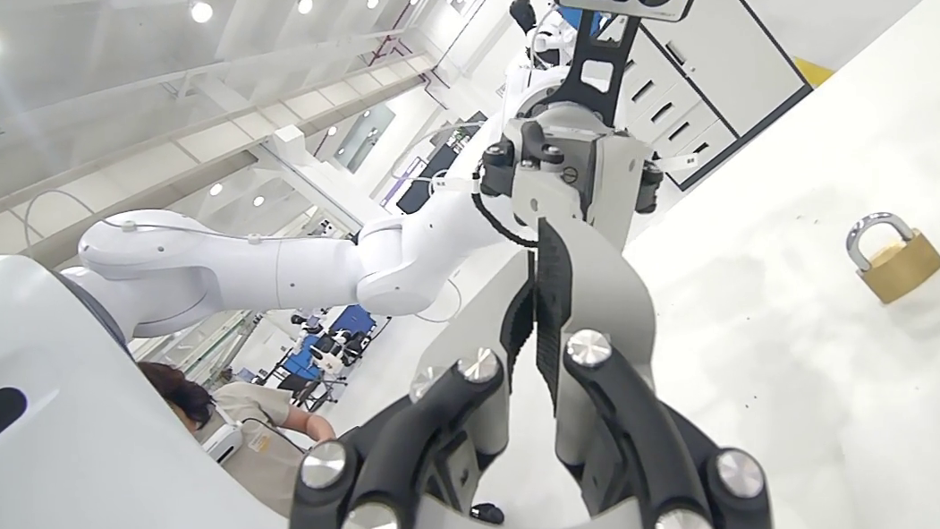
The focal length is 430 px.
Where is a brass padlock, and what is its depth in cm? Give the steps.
Pixel: (906, 263)
Endpoints: (859, 276), (918, 231)
Span in the image = √((918 − 859)² + (276 − 231)²) = 74 px
True span ≈ 4.3 cm
Distance = focal length × true span / span in the image = 430 × 4.3 / 74 = 25.0 cm
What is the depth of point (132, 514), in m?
0.293
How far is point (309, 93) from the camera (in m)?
5.535
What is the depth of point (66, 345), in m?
0.319
